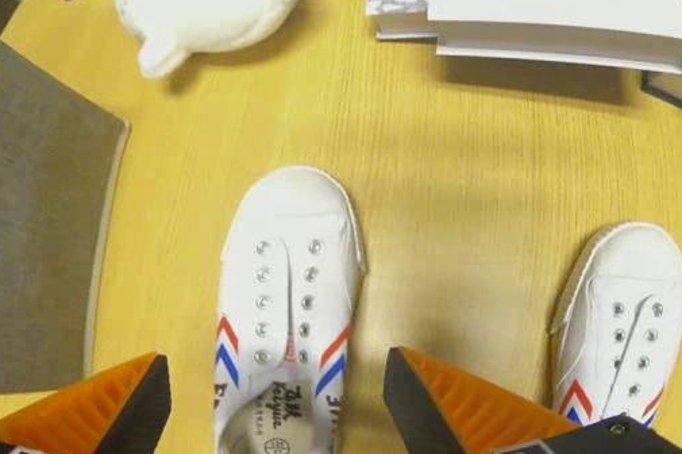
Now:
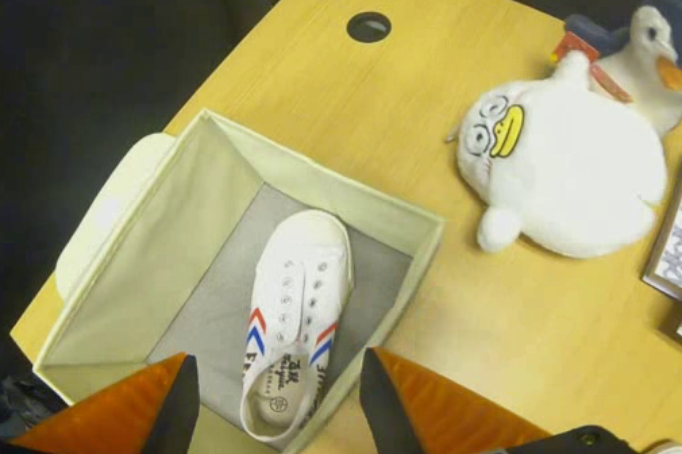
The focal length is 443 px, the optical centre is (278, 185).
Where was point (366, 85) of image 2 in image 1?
[77, 26]
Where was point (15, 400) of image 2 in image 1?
out of view
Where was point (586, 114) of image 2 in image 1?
out of view
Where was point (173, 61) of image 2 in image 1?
out of view
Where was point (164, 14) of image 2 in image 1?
out of view
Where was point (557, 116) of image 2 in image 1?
out of view
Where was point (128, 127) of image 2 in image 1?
out of view
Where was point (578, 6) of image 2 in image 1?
out of view
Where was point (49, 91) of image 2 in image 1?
out of view
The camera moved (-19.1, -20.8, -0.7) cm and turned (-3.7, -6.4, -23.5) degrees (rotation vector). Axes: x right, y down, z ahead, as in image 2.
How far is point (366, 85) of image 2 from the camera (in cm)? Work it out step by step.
In image 1: (77, 26)
Lens distortion: too large to triangulate
Estimated depth ~ 50.6 cm
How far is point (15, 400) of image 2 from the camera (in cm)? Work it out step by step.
In image 1: out of view, so can't triangulate
Estimated depth ~ 73.9 cm
